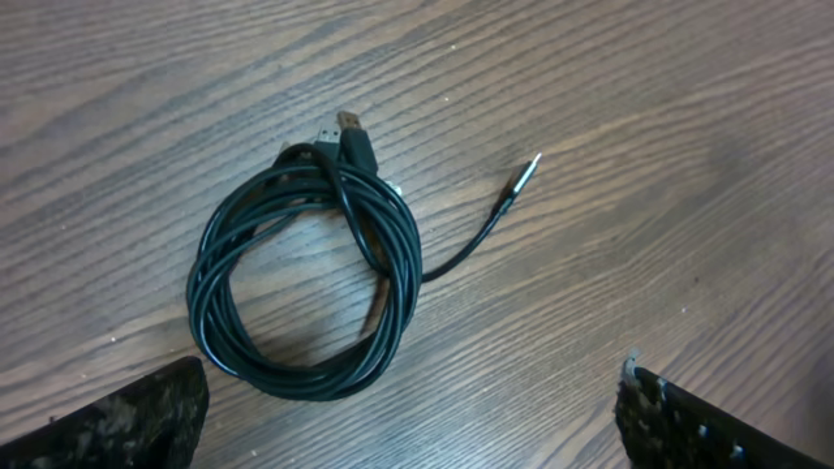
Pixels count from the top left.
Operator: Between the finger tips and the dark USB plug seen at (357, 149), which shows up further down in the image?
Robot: the finger tips
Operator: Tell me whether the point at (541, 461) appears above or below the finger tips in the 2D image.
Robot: below
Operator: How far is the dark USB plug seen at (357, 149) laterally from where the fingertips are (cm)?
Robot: left: 3.1 centimeters
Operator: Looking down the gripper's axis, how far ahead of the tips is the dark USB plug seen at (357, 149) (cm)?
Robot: 15.0 centimeters
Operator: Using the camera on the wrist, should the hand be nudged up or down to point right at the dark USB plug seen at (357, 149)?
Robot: up
